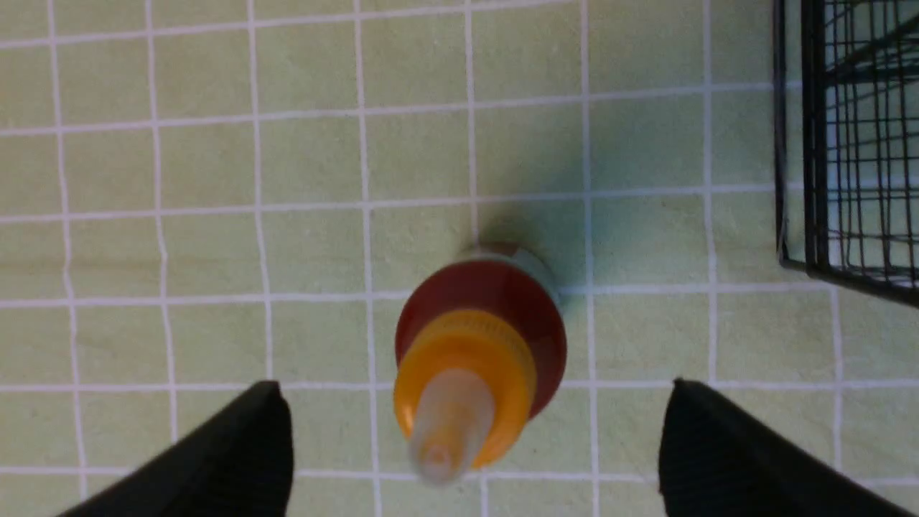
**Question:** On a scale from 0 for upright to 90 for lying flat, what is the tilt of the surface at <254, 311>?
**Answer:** about 90°

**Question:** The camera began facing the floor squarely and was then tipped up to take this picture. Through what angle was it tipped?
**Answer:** about 8°

